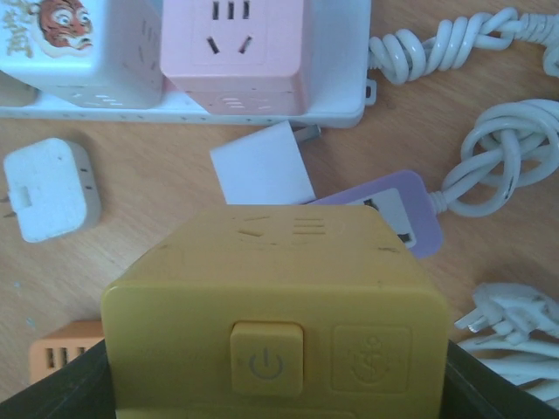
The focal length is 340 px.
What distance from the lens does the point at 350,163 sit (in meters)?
0.22

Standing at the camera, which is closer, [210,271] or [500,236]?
[210,271]

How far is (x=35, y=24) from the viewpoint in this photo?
0.490 feet

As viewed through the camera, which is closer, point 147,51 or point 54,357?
point 147,51

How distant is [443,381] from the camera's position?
6.0 cm

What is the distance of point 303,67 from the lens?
145 millimetres

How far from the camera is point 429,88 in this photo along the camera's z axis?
0.21 meters

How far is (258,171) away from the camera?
19.7 cm

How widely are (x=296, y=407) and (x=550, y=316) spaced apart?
7.19 inches

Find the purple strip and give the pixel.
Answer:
(384,209)

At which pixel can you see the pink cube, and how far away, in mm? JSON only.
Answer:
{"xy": [234, 48], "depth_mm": 137}

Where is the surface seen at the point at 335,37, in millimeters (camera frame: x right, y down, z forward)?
(33, -94, 189)

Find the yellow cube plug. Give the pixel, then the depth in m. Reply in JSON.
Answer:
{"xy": [275, 297], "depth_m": 0.055}

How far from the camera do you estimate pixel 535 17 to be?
0.19 m

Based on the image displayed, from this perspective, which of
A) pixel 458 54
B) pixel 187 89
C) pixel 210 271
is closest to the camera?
pixel 210 271

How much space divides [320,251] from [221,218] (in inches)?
1.46

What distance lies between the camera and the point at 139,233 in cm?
23.8

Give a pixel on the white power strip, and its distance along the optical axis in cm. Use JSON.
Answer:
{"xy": [349, 61], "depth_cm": 18.8}

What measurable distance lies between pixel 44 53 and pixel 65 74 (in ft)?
0.04

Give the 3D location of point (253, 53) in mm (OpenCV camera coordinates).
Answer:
(-9, -61, 136)

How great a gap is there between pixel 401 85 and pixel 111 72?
0.539 ft
